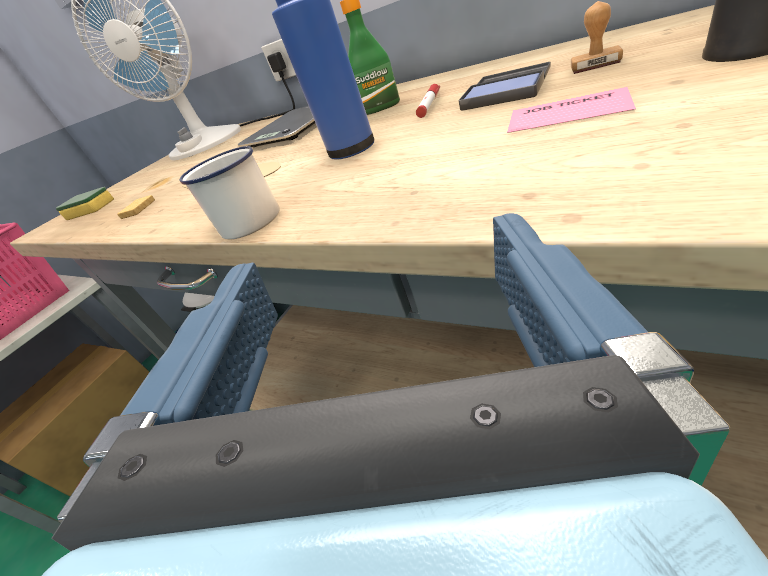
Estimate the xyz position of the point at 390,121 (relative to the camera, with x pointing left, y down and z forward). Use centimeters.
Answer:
(-1.1, -28.8, 64.3)

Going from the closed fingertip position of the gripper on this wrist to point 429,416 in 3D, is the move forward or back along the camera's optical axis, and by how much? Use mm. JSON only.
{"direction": "back", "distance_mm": 92}

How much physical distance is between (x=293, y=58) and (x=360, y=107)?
105 millimetres

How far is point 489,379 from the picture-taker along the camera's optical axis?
65 millimetres

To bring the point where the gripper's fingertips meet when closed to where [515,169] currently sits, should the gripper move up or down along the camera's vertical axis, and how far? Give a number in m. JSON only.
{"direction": "up", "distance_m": 0.109}

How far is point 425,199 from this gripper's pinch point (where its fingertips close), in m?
0.240

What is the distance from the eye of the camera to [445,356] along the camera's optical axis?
41.53 inches

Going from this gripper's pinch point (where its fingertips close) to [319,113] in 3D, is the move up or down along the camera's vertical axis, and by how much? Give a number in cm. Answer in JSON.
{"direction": "up", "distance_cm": 23.7}

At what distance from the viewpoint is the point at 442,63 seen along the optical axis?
815mm

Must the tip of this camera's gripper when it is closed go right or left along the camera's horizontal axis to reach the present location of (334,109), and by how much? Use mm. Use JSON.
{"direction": "left", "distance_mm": 66}

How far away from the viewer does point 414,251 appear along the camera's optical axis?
32.5 centimetres

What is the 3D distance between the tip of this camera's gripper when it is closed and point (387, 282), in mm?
303

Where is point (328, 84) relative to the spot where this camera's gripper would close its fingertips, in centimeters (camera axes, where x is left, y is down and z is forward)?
(7.1, -26.3, 34.1)

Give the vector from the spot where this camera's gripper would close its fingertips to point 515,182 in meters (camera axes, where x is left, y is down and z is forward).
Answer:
(-0.125, -0.090, 0.192)

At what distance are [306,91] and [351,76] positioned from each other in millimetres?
65

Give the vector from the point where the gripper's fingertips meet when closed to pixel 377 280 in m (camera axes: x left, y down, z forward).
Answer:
(0.005, -0.002, 0.308)

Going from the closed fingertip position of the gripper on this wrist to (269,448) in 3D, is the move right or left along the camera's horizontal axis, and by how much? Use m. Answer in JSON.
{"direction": "left", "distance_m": 0.016}

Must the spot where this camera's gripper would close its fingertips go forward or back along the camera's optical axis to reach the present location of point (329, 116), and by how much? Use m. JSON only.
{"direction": "forward", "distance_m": 0.366}

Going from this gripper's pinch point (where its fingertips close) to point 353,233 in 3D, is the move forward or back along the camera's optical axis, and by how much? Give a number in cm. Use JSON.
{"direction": "forward", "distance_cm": 21.3}

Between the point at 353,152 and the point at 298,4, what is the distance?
183 millimetres
